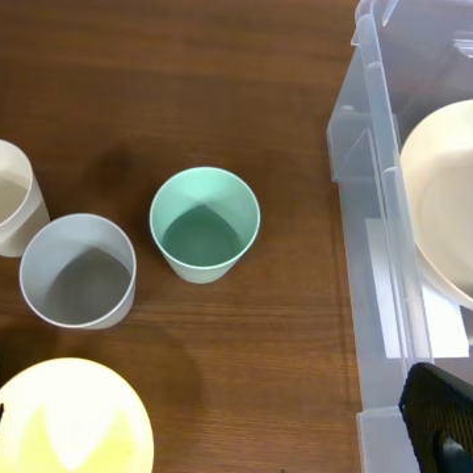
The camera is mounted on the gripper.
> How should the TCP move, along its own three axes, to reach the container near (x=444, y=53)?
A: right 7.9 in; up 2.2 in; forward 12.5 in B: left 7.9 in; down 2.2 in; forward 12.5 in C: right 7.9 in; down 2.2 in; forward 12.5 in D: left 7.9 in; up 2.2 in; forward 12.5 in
A
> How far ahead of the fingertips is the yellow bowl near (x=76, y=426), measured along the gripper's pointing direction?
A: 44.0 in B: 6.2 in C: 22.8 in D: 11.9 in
B
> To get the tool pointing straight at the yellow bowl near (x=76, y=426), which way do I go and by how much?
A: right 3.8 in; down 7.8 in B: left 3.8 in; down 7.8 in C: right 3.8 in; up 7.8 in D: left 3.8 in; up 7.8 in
B
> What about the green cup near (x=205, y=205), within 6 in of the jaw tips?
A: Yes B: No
B
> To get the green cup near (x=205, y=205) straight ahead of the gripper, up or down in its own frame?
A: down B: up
A
